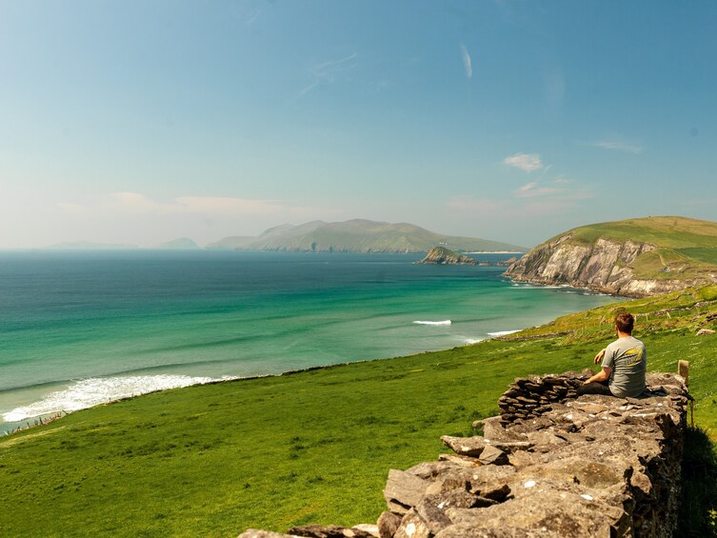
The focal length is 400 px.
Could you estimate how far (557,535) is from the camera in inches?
221

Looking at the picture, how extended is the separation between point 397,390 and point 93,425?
106ft

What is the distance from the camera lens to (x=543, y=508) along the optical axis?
19.9 feet

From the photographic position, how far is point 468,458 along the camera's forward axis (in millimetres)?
10562

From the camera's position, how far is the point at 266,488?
21726 mm

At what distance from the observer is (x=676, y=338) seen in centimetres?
4479

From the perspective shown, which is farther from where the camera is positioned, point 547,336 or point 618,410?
point 547,336

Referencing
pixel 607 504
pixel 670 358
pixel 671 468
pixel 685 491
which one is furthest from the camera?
pixel 670 358

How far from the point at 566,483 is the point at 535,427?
23.2 ft

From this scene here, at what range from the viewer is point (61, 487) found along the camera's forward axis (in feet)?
87.0

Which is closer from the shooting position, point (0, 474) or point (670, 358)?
point (0, 474)

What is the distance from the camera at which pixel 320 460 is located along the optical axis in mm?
25127

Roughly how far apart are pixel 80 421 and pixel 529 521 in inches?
2167

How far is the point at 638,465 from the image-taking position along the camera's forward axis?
27.2ft

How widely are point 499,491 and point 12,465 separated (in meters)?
40.5

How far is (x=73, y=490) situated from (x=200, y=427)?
11960 millimetres

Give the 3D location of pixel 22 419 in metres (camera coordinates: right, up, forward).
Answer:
(-44.12, -19.83, 53.50)

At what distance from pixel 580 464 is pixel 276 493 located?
17200 millimetres

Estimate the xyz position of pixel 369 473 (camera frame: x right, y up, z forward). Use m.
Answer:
(0.61, -10.85, 21.37)

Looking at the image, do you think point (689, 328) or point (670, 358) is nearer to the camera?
point (670, 358)

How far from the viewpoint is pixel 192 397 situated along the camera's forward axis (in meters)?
53.2

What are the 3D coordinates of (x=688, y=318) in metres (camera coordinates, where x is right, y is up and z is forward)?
(47.25, -7.17, 57.50)

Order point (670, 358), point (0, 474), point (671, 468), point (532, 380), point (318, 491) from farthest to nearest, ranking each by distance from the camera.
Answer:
point (670, 358) → point (0, 474) → point (318, 491) → point (532, 380) → point (671, 468)
